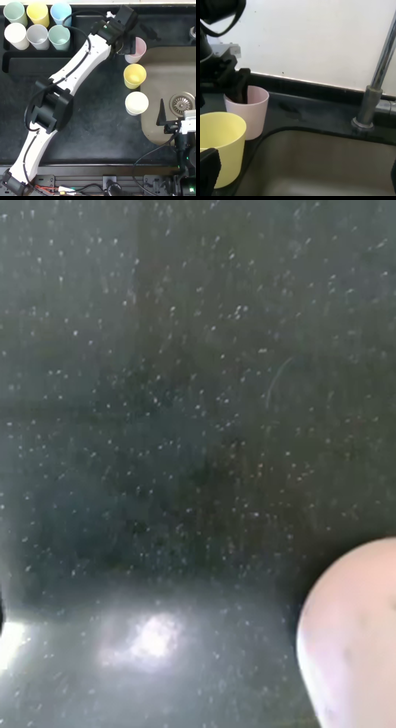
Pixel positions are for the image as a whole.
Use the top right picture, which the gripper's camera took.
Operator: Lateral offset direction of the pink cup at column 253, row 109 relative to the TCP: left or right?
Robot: left
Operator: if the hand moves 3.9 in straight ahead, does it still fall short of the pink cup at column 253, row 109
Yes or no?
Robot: yes
